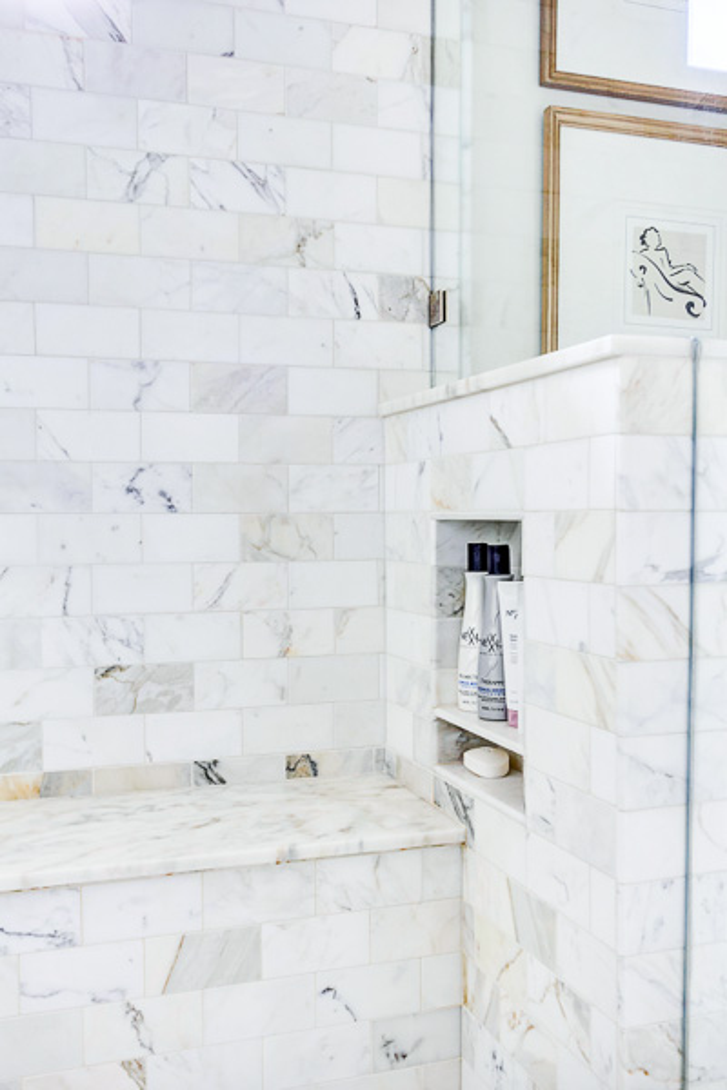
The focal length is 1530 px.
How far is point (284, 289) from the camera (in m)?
2.216
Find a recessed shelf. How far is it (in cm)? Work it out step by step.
Position in the image: (487, 789)
Edge pixels: (435, 767), (524, 803)
Span in the image = √((524 − 435)² + (803 − 767)²) = 96 px
Actual span ≈ 12.4 cm
Depth = focal length × actual span ÷ span in the image = 1530 × 12.4 ÷ 96 = 197.6 cm
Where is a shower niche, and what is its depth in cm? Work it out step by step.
Position in the image: (446, 658)
Edge pixels: (460, 516), (478, 796)
Span in the image = √((478 − 460)² + (796 − 516)²) = 281 px
Actual span ≈ 38.7 cm
Depth = focal length × actual span ÷ span in the image = 1530 × 38.7 ÷ 281 = 210.7 cm
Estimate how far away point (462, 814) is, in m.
2.023
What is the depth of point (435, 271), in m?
2.280
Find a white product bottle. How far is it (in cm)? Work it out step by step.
Position in the image: (493, 638)
Edge pixels: (491, 720), (497, 545)
Span in the image = √((497 − 491)² + (720 − 545)²) = 175 px
Actual span ≈ 23.0 cm
Depth = focal length × actual span ÷ span in the image = 1530 × 23.0 ÷ 175 = 201.1 cm
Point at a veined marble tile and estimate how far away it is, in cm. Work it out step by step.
Position in the image: (80, 976)
Edge pixels: (20, 985), (142, 967)
Span in the image = √((142 − 20)² + (985 − 967)²) = 123 px
Actual span ≈ 15.2 cm
Depth = focal length × actual span ÷ span in the image = 1530 × 15.2 ÷ 123 = 189.1 cm
